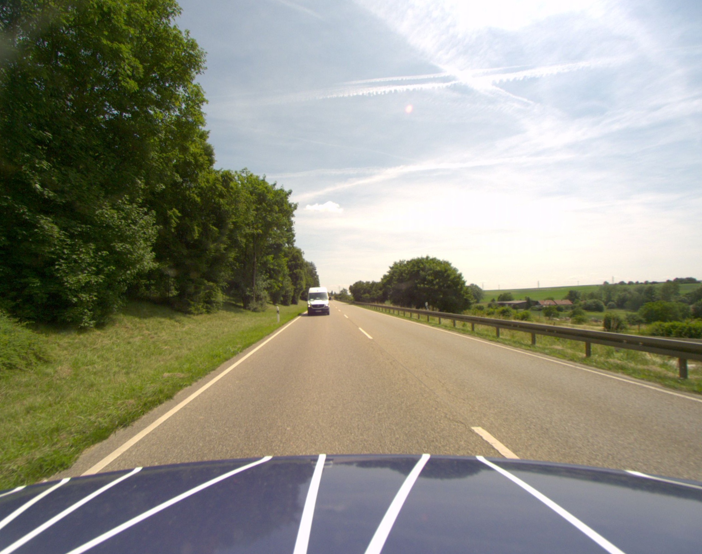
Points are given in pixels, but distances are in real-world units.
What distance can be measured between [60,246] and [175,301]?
17.2 meters

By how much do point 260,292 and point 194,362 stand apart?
2727 cm

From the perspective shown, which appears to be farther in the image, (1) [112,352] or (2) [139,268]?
(2) [139,268]

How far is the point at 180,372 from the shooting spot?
21.4 feet

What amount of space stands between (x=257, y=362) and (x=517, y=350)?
25.9ft

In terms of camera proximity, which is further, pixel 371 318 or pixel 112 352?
pixel 371 318

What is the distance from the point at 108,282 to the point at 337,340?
32.7 ft

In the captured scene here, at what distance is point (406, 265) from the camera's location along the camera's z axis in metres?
64.5

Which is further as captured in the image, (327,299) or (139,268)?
(327,299)

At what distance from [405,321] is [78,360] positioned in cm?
1792

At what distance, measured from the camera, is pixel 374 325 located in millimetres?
17572

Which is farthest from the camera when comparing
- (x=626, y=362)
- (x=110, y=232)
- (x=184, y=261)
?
(x=184, y=261)

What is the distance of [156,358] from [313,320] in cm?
1366

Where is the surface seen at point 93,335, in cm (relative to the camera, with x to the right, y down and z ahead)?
(-976, 219, 1064)

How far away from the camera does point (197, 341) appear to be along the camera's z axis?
41.2ft

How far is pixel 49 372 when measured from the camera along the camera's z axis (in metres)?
6.60

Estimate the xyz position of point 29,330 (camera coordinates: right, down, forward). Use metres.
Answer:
(-10.48, 1.73, 8.97)

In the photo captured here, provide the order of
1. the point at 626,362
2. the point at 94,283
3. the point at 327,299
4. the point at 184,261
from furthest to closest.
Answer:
1. the point at 327,299
2. the point at 184,261
3. the point at 94,283
4. the point at 626,362

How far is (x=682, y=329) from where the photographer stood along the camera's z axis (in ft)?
117

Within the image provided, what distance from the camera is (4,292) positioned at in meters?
8.50

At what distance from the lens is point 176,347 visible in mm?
11067

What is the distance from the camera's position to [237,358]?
844 centimetres

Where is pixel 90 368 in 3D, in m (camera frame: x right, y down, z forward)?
(-6.95, 2.43, 7.39)
